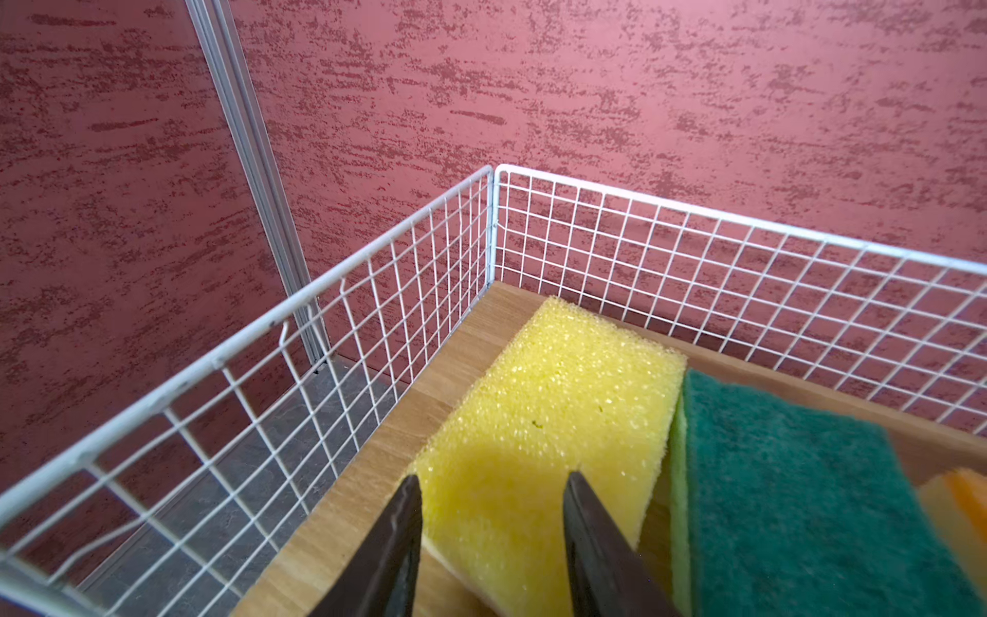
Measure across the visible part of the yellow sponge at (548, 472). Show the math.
True size ≈ 11.3 cm
Opposite edges: (463, 580), (652, 342)
Size in the image = √((652 - 463)² + (580 - 342)²) = 304 px
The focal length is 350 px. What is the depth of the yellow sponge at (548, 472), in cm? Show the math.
Distance = focal length × true size / size in the image = 350 × 11.3 / 304 = 13.0 cm
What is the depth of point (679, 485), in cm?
11.8
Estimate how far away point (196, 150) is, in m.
0.462
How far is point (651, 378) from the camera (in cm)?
14.1
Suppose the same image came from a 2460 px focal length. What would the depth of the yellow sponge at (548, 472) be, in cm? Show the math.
Distance = focal length × true size / size in the image = 2460 × 11.3 / 304 = 91.4 cm
